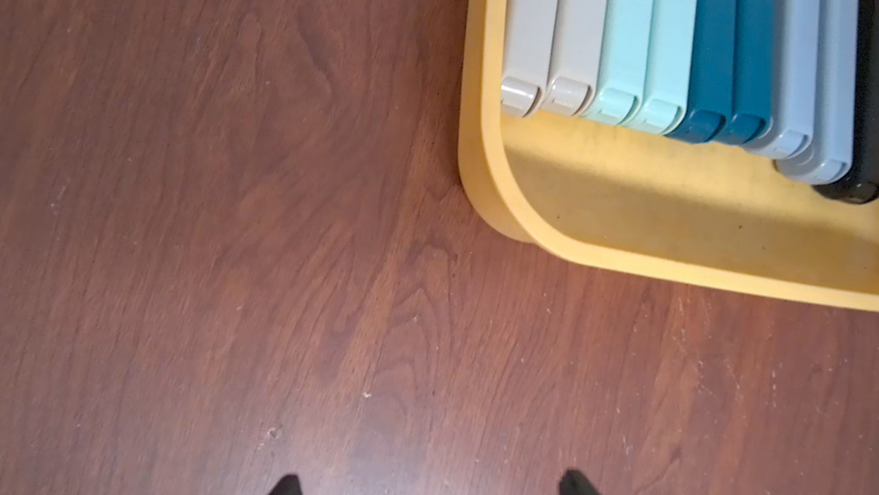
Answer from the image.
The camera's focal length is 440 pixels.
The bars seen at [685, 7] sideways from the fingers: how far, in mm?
134 millimeters to the right to line up with the bars seen at [685, 7].
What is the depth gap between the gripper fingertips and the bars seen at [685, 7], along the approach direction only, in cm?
It's 20.0 centimeters.
